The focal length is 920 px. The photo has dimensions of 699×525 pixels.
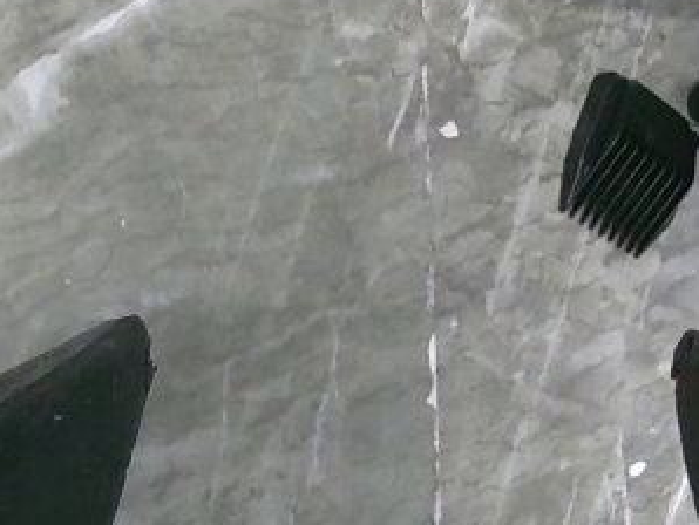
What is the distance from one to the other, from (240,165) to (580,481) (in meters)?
0.161

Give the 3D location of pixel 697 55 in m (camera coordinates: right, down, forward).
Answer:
(0.133, -0.079, 0.337)

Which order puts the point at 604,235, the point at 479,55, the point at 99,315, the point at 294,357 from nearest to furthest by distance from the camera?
the point at 99,315 → the point at 294,357 → the point at 479,55 → the point at 604,235

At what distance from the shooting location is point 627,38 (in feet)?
1.054

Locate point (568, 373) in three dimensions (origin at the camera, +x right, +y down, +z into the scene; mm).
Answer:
(76, 38, 312)

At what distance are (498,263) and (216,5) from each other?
119 millimetres

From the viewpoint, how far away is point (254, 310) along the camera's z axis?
26.3 centimetres

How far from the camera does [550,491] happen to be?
30.9 centimetres

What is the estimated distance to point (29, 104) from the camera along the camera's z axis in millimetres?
236

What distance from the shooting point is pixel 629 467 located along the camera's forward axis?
32.5 centimetres

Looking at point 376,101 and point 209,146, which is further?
point 376,101

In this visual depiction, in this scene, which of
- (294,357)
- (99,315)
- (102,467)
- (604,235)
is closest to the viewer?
(102,467)

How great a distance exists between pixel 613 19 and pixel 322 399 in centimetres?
16.8

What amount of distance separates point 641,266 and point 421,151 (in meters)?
0.100

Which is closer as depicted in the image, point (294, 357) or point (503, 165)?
point (294, 357)

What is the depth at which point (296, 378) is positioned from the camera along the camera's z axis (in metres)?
0.268

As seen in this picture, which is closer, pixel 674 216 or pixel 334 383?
pixel 334 383

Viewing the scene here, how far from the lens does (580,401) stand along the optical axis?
314 millimetres

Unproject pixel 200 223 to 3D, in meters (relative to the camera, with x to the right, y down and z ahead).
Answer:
(-0.040, -0.011, 0.255)

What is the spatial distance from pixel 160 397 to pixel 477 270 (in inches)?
4.17

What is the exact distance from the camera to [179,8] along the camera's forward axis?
25.1 centimetres

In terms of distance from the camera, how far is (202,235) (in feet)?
0.839

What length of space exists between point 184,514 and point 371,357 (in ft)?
0.226
